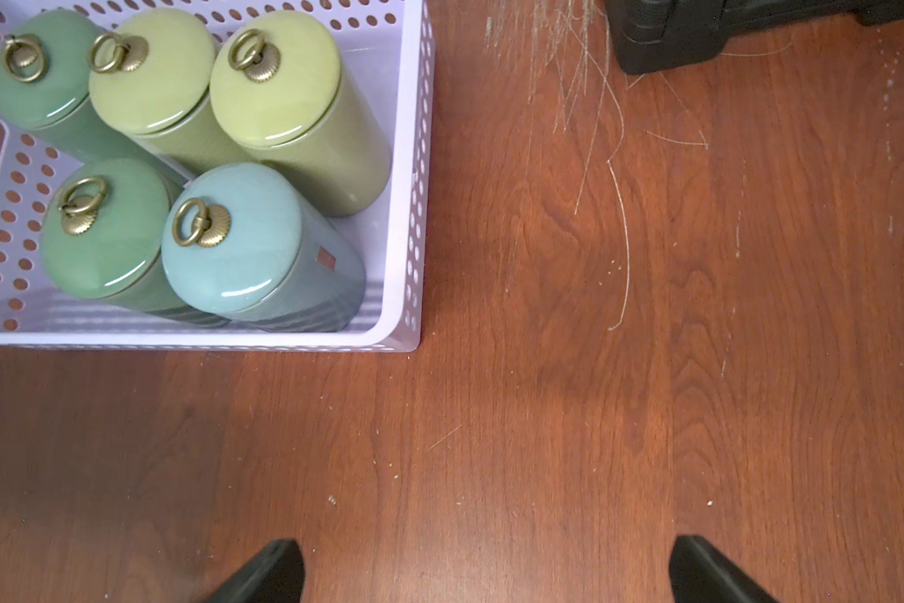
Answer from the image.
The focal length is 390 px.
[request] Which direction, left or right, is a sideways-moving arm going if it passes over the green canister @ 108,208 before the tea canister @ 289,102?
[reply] right
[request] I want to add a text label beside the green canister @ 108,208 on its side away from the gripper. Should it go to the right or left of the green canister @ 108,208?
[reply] left
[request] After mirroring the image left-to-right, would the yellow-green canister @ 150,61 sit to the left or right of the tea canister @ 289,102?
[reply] right
